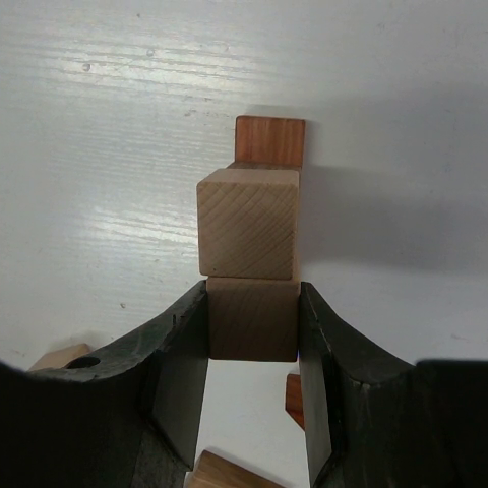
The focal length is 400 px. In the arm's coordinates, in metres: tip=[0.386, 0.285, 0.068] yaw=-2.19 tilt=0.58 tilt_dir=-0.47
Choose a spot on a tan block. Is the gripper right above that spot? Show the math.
Tan block: at (252, 320)
Spot straight below the gripper: (255, 291)
Error right in the image ≈ 0.002 m
Error up in the image ≈ -0.001 m
Image right, in the arm's axes = (cos(yaw), sin(yaw)) = (cos(-2.19), sin(-2.19)) = (-0.580, -0.814)
Image up, in the arm's axes = (-sin(yaw), cos(yaw)) = (0.814, -0.580)
Move = error right × image right + error up × image up = 0.002 × (-0.580, -0.814) + (-0.001) × (0.814, -0.580) = (-0.002, -0.001) m
New position = tip + move = (0.386, 0.285) + (-0.002, -0.001) = (0.384, 0.284) m
Length of the move = √((-0.002)² + (-0.001)²) = 0.002 m
Lined up (within 0.02 m)? 0.002 < 0.02, so yes
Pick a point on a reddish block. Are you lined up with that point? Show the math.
Reddish block: at (270, 138)
Spot straight below the gripper: (255, 291)
Error right in the image ≈ 0.001 m
Error up in the image ≈ 0.054 m
Image right, in the arm's axes = (cos(yaw), sin(yaw)) = (cos(-2.19), sin(-2.19)) = (-0.580, -0.814)
Image up, in the arm's axes = (-sin(yaw), cos(yaw)) = (0.814, -0.580)
Move = error right × image right + error up × image up = 0.001 × (-0.580, -0.814) + 0.054 × (0.814, -0.580) = (0.043, -0.032) m
New position = tip + move = (0.386, 0.285) + (0.043, -0.032) = (0.429, 0.253) m
Length of the move = √(0.043² + (-0.032)²) = 0.054 m
Lined up (within 0.02 m)? 0.054 ≥ 0.02, so no
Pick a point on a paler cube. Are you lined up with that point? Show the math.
Paler cube: at (248, 225)
Spot straight below the gripper: (255, 291)
Error right in the image ≈ 0.001 m
Error up in the image ≈ 0.031 m
Image right, in the arm's axes = (cos(yaw), sin(yaw)) = (cos(-2.19), sin(-2.19)) = (-0.580, -0.814)
Image up, in the arm's axes = (-sin(yaw), cos(yaw)) = (0.814, -0.580)
Move = error right × image right + error up × image up = 0.001 × (-0.580, -0.814) + 0.031 × (0.814, -0.580) = (0.025, -0.019) m
New position = tip + move = (0.386, 0.285) + (0.025, -0.019) = (0.411, 0.266) m
Length of the move = √(0.025² + (-0.019)²) = 0.031 m
Lined up (within 0.02 m)? 0.031 ≥ 0.02, so no
